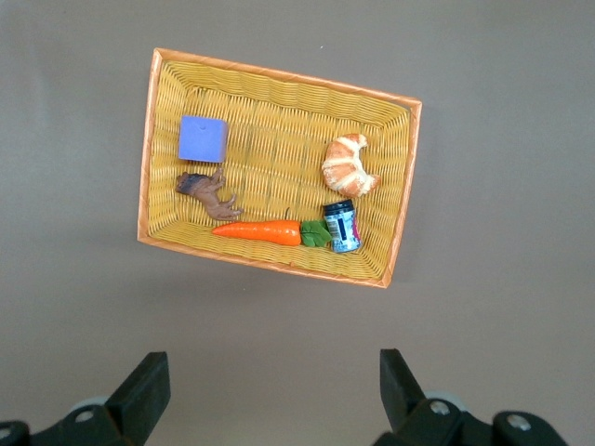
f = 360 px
### Has the spot at (314, 273) got more than 130 centimetres of space between it and the camera? Answer in JSON.
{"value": false}

### How much distance separates the camera from the spot at (84, 50), in centimeters? Answer in JSON.
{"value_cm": 55.5}

### Taking 100 centimetres as the threshold, is the spot at (59, 45) beyond it from the camera? Answer in JSON.
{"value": false}

### Tell me the distance between the spot at (200, 190) and the spot at (142, 108). Report lengths in centimeters. Answer in JSON.
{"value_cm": 16.3}

### Could you tell me how far apart the spot at (84, 50) and the spot at (52, 284) really are, in centimeters? Answer in JSON.
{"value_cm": 38.1}

### farther from camera: the spot at (17, 429) or the spot at (142, 108)? Answer in JSON.
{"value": "spot at (142, 108)"}

### What is the depth value of the spot at (52, 284), in centimeters? Answer in JSON.
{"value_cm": 59.3}

### From this vantage point, how far off is the spot at (200, 190), in centimeters? Answer in JSON.
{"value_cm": 55.6}

